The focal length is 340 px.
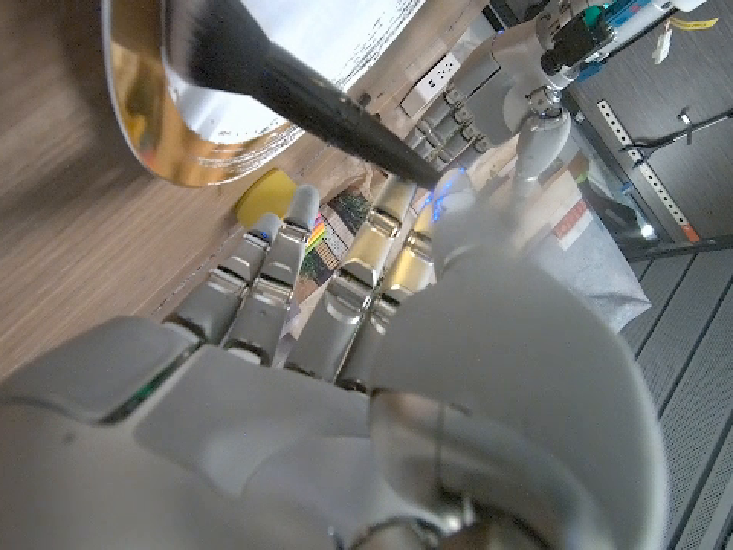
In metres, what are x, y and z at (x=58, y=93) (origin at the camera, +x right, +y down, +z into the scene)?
(-0.090, -0.049, 0.090)

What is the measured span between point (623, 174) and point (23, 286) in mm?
2496

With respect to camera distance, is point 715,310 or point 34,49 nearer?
point 34,49

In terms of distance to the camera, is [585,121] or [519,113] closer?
[519,113]

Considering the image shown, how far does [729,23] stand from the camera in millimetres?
1480

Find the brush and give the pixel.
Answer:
(298, 104)

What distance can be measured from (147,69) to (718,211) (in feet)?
8.318

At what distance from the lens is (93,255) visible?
174 millimetres

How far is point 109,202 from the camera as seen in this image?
149 millimetres

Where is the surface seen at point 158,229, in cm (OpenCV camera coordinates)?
(-14.5, -2.9, 22.1)

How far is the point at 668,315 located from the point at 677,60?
3.527ft

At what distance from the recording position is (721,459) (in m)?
1.342

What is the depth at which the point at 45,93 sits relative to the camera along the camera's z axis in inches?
3.41

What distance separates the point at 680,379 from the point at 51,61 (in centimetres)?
214.7

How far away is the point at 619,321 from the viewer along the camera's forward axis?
1051mm

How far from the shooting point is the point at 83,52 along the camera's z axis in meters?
0.088

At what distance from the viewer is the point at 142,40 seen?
0.092 m

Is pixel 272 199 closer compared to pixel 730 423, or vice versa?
pixel 272 199
